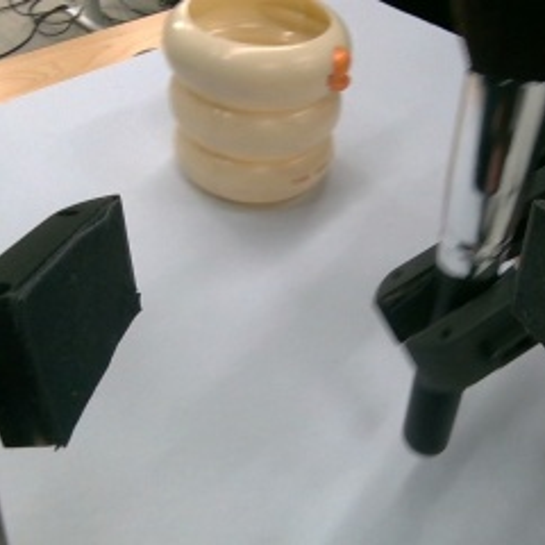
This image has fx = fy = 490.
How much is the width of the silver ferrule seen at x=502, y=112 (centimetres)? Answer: 2.0
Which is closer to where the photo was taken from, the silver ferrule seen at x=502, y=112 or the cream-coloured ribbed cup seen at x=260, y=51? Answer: silver ferrule
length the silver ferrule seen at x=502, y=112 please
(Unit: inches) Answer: 2.1
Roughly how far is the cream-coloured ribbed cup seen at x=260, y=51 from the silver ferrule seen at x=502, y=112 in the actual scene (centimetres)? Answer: 15.3
